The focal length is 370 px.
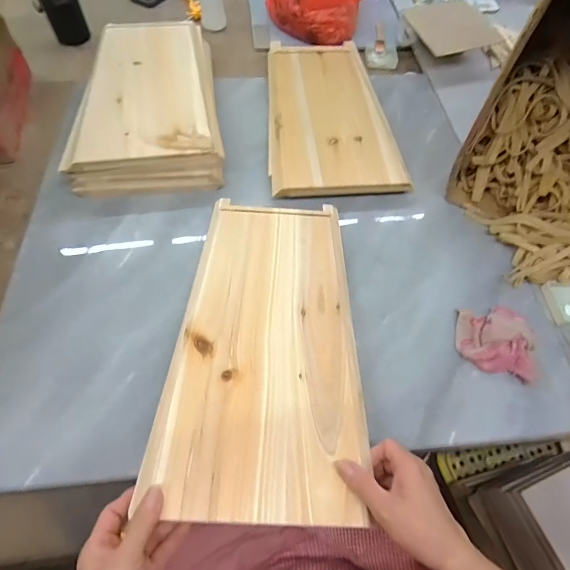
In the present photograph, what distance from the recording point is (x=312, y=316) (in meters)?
0.495

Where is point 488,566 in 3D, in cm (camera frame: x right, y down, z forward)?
(17.8, 24.5, 32.4)

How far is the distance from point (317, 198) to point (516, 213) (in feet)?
1.086

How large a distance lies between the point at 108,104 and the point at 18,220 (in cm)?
25.3

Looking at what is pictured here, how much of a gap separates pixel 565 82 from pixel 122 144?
67.4 cm

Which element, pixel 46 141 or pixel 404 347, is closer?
pixel 404 347

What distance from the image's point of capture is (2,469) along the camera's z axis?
42.1 cm

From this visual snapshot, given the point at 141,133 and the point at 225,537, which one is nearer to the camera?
the point at 225,537

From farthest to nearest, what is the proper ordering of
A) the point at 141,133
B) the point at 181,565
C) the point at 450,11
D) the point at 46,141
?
the point at 450,11 > the point at 46,141 > the point at 141,133 > the point at 181,565

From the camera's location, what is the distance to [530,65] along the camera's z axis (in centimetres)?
54.7

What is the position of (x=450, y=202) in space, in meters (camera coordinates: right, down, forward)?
(0.300, -0.150, 0.675)

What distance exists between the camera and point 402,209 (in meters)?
0.650

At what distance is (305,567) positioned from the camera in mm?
433

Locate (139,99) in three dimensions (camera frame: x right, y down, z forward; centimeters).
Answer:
(-26.1, -33.3, 66.8)

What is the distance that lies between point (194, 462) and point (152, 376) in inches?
6.19

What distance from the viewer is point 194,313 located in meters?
0.489

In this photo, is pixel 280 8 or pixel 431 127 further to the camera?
pixel 280 8

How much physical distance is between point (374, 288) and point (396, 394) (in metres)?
0.166

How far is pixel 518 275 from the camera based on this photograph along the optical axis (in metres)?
0.583

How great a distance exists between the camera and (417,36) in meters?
0.908

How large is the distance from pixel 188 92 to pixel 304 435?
61.7cm

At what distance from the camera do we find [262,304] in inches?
19.82

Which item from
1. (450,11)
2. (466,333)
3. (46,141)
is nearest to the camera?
(466,333)
